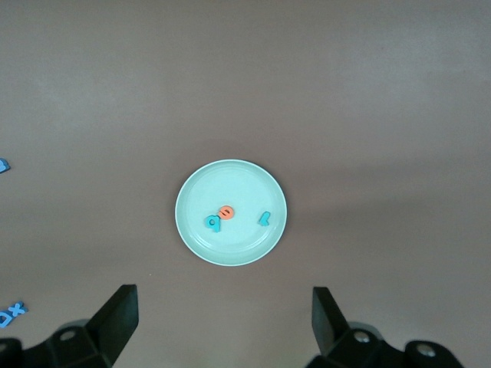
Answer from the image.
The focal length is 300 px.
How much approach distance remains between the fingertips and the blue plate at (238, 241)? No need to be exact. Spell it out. Three hundred ninety-one millimetres
